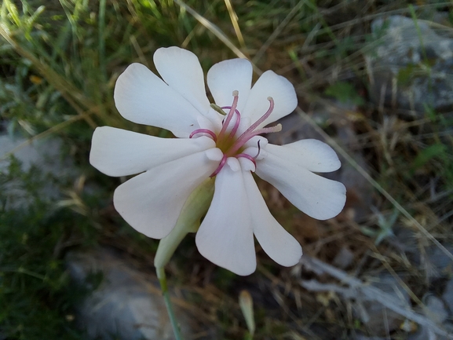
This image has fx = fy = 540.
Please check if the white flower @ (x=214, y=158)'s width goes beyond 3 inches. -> No.
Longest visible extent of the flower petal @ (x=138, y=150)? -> Roughly 0.7 inches.
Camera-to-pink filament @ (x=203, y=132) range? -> Roughly 3.3 inches.
